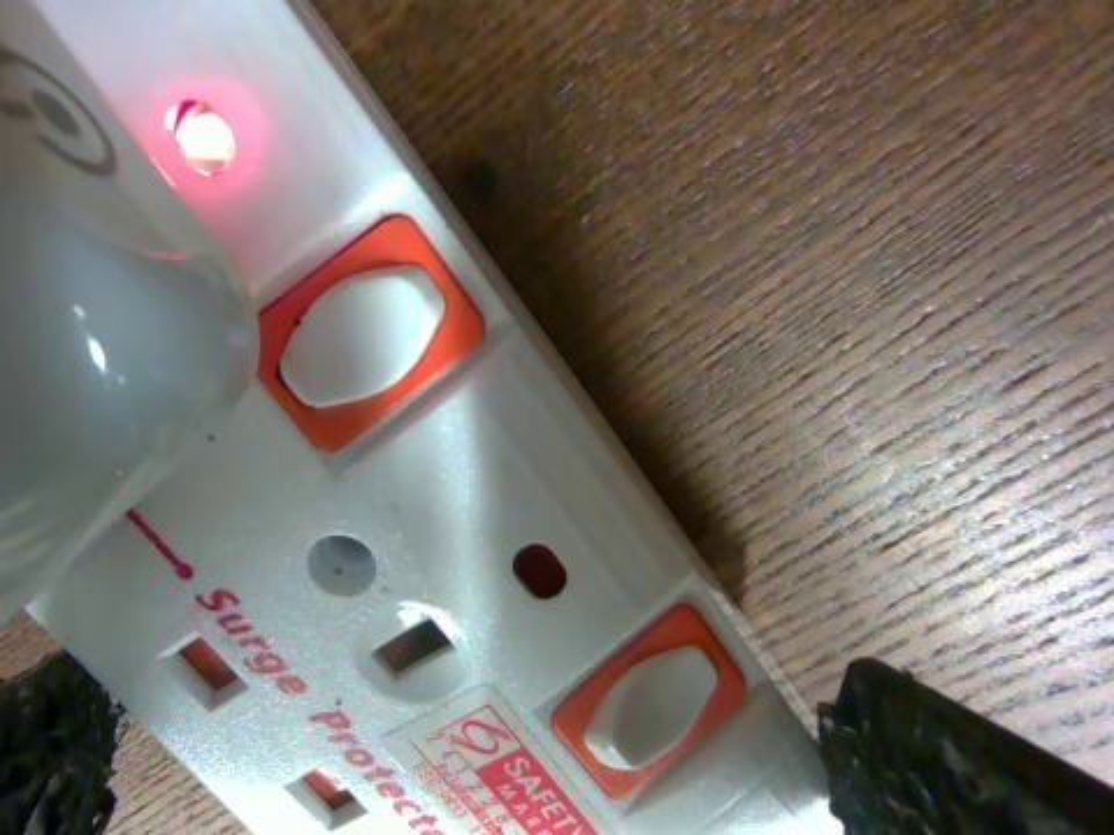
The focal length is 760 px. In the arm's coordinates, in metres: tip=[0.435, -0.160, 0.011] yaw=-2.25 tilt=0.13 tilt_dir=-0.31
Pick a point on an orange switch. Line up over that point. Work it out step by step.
Orange switch: pixel (660, 696)
Going straight down, the gripper lands at: (474, 691)
Gap right in the image ≈ 0.022 m
Gap up in the image ≈ 0.005 m
Image right, in the arm's axes = (cos(yaw), sin(yaw)) = (cos(-2.25), sin(-2.25)) = (-0.628, -0.778)
Image up, in the arm's axes = (-sin(yaw), cos(yaw)) = (0.778, -0.628)
Move = gap right · image right + gap up · image up = 0.022 · (-0.628, -0.778) + 0.005 · (0.778, -0.628) = (-0.010, -0.020) m
Goal = tip + move = (0.435, -0.160) + (-0.010, -0.020) = (0.425, -0.180) m
Distance to move = √((-0.010)² + (-0.020)²) = 0.022 m
Already lined up (within 0.02 m)? 0.022 ≥ 0.02, so no
